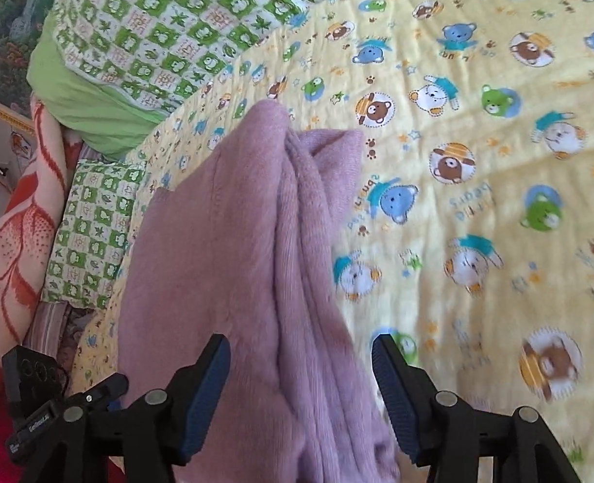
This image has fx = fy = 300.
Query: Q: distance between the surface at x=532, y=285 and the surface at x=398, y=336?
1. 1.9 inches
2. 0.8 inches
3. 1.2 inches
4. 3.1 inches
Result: 4.
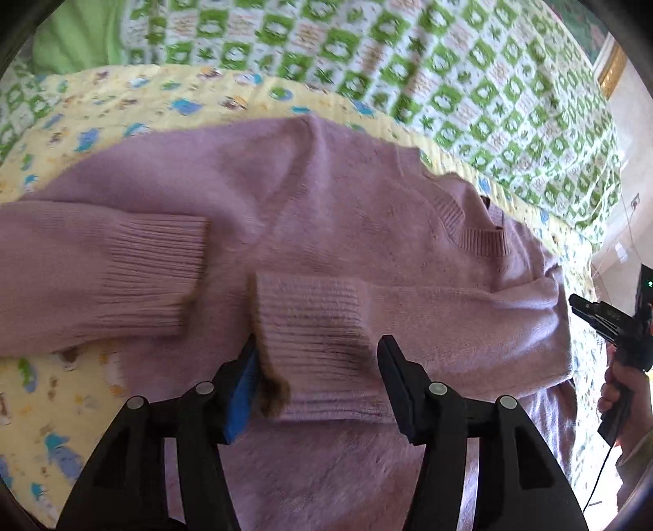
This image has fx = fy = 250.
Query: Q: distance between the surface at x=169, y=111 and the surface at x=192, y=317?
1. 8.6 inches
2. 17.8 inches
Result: 1.
